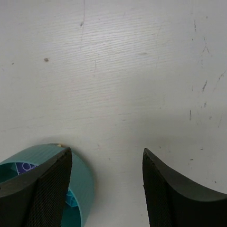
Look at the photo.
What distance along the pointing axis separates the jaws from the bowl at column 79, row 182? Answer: Roughly 0.037 m.
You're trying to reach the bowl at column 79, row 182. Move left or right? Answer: Left!
